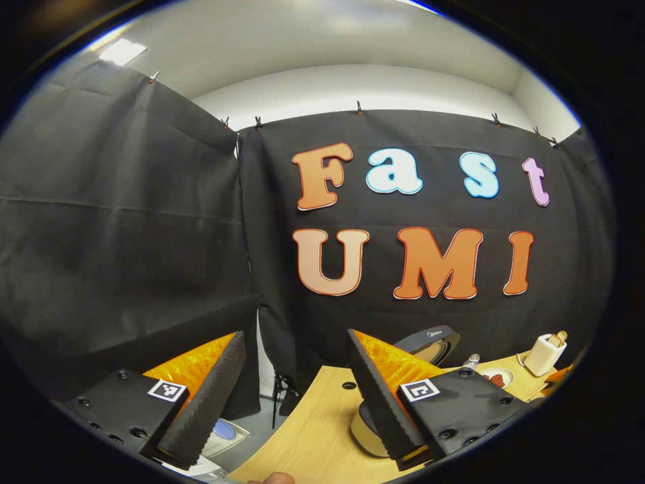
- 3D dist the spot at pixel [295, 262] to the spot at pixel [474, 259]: 70.9 centimeters.
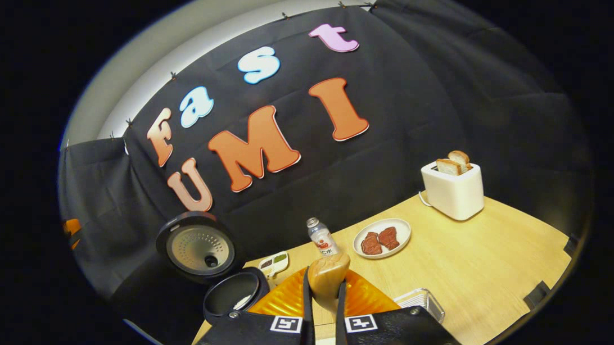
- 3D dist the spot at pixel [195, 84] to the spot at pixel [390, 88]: 89.6 centimeters.
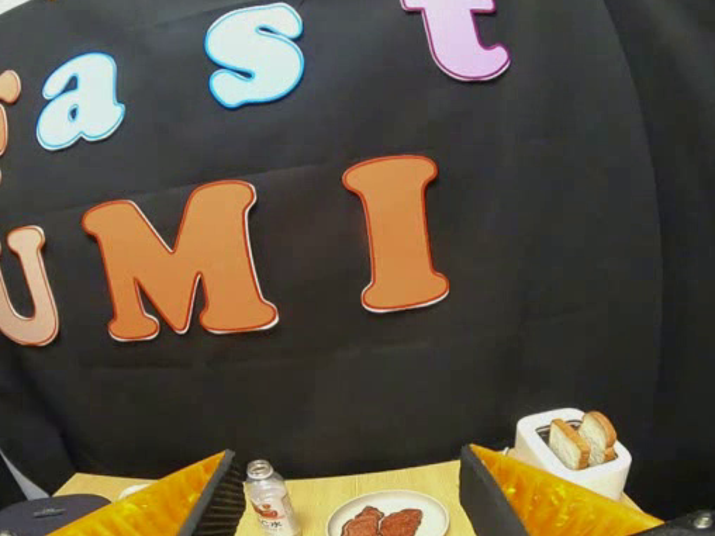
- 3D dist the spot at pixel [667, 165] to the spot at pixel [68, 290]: 120.5 centimeters.
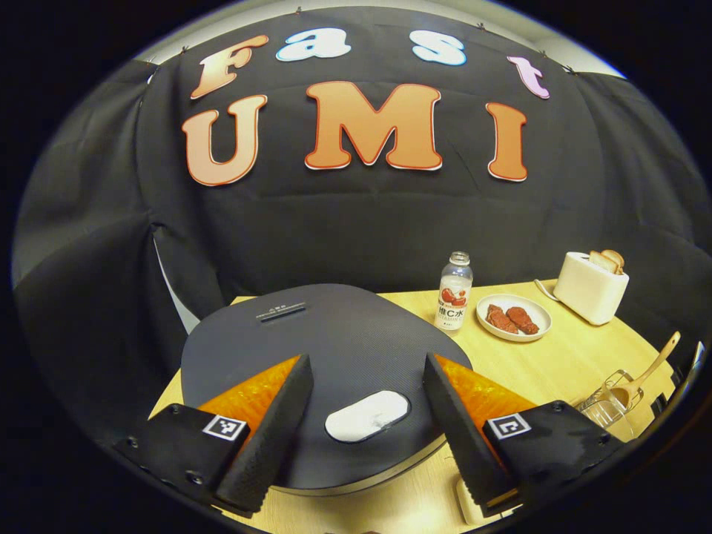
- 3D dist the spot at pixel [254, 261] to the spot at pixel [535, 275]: 87.5 centimeters.
